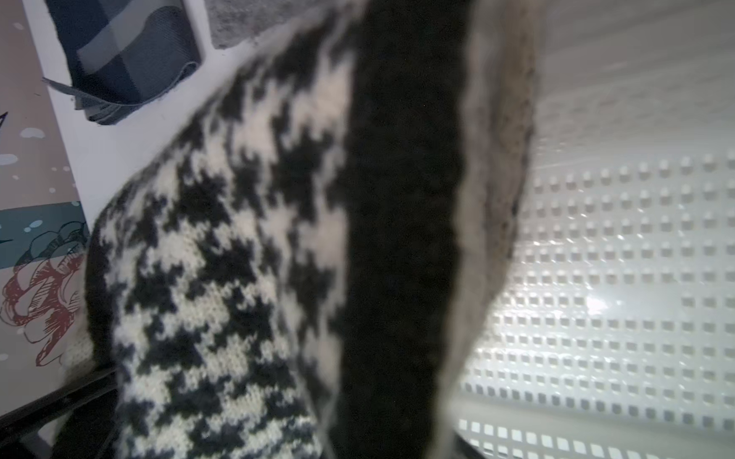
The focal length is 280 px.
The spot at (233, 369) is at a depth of 11.4 cm.
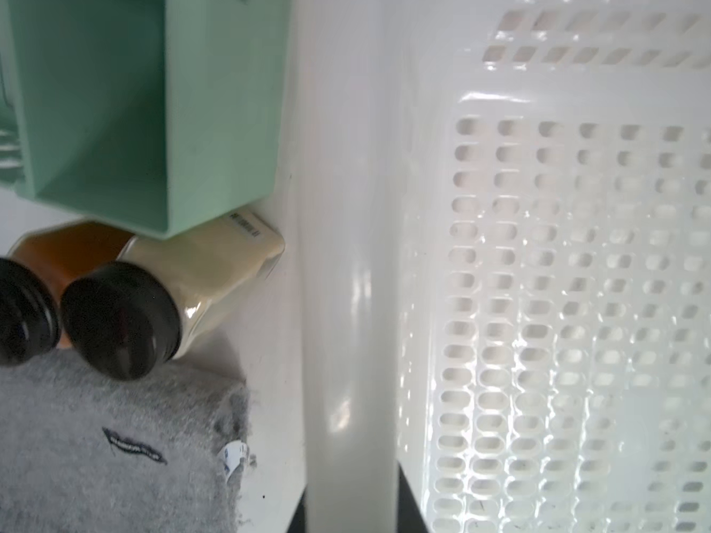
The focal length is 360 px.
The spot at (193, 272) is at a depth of 14.2 cm.
